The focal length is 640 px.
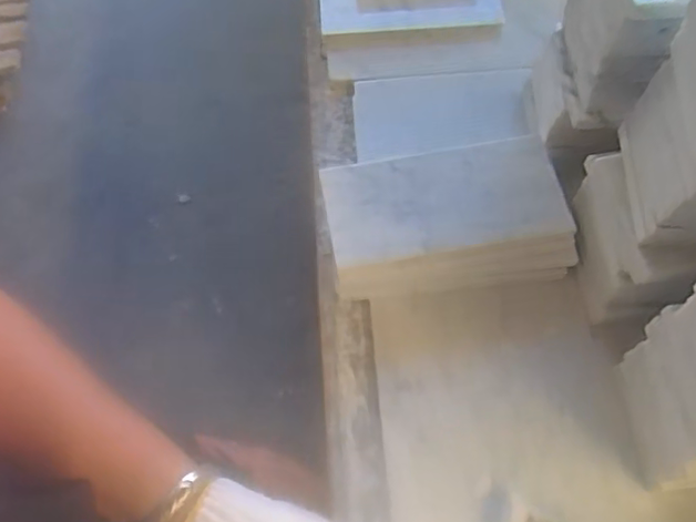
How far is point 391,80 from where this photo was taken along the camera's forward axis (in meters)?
0.531

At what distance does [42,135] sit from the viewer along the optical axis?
4.893 feet

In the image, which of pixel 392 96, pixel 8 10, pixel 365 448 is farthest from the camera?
pixel 8 10

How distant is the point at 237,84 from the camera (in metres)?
1.660

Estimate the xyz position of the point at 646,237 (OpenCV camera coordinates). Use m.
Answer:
(0.156, -0.012, 0.342)

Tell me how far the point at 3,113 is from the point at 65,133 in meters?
0.139

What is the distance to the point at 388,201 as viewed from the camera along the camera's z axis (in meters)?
0.424

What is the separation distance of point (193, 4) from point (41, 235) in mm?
805

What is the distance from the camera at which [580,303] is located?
0.435 metres

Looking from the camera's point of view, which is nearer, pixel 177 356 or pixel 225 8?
pixel 177 356

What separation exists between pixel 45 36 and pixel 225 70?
0.450 meters

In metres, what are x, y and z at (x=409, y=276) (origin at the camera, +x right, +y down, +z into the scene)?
(0.039, 0.010, 0.417)

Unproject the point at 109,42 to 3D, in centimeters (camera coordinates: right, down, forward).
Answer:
(-62.2, -56.7, 165.4)

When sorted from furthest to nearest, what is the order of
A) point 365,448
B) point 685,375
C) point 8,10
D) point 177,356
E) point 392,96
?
1. point 8,10
2. point 177,356
3. point 392,96
4. point 365,448
5. point 685,375

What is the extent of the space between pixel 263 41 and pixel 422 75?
1246 millimetres

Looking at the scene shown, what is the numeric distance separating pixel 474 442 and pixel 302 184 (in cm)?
110.0

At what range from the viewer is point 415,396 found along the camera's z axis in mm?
416

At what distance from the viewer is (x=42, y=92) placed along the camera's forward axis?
1.545m

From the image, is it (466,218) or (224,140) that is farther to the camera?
(224,140)

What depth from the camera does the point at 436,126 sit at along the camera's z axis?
515mm

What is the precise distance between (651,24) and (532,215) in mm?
125

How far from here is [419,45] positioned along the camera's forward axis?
542 millimetres

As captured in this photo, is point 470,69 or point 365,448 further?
point 470,69
